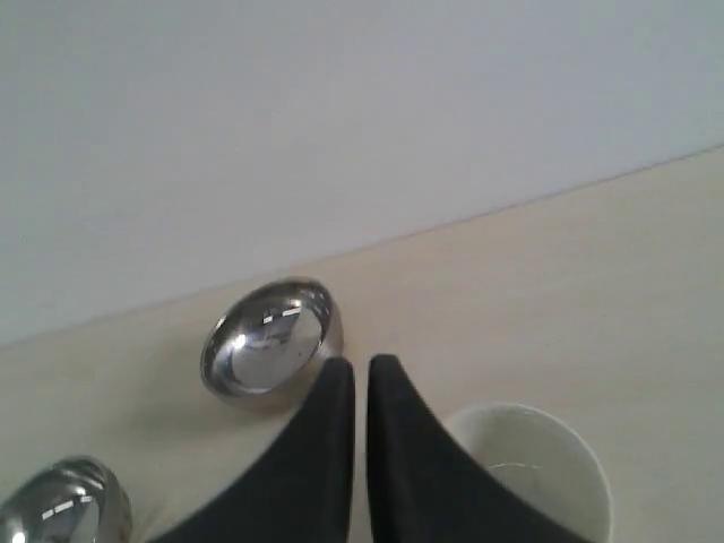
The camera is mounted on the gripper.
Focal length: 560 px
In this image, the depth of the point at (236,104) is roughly 22.3 inches.
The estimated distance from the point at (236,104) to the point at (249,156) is 2.3 inches.
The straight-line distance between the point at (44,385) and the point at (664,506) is 28.8 inches.
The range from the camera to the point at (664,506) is 13.5 inches.
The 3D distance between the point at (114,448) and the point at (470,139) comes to 19.3 inches.
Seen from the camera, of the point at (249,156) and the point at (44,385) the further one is the point at (44,385).
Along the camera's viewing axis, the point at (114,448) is 23.4 inches out.
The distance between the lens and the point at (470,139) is 22.1 inches.
